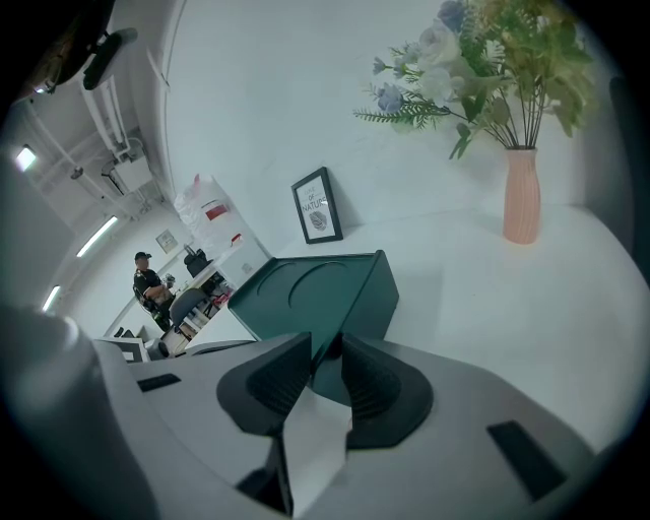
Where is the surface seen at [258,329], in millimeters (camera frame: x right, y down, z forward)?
(-76, 80, 154)

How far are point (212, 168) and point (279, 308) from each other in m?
0.99

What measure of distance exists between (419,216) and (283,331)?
352mm

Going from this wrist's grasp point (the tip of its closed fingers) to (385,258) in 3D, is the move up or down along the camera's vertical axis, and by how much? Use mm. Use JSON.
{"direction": "up", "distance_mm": 52}

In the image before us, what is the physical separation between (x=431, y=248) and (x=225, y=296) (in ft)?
5.73

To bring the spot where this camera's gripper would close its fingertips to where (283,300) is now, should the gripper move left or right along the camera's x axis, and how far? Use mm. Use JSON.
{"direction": "left", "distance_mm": 44}

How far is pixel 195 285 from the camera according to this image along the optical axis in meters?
1.46

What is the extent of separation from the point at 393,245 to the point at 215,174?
3.305 feet

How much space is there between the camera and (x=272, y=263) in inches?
12.09

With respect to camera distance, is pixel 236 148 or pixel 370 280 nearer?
pixel 370 280

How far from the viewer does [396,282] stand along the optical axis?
0.21 m

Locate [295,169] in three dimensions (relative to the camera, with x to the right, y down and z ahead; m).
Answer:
(-0.097, -0.275, 0.432)

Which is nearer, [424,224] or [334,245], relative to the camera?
[424,224]

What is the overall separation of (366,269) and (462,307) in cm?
11.9

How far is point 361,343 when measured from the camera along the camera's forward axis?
87 millimetres

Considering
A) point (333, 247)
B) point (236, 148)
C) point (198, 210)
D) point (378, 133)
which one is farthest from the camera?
point (198, 210)

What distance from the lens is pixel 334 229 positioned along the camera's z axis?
0.42 m

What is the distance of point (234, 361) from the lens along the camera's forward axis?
0.06m

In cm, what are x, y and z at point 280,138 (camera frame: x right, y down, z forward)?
(-13.6, -35.6, 38.1)

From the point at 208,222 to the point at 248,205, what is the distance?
0.29 metres

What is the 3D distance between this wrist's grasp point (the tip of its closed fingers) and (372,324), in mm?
60

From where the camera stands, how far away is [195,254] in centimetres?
255.1

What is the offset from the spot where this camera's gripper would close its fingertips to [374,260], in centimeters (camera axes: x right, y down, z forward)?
(5.4, -5.1, 4.0)

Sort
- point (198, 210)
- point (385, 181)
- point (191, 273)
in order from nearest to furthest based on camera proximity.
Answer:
1. point (385, 181)
2. point (198, 210)
3. point (191, 273)

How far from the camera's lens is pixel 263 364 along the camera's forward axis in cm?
6.1

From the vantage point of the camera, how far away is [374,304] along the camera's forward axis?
0.446ft

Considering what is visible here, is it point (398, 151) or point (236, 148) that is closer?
point (398, 151)
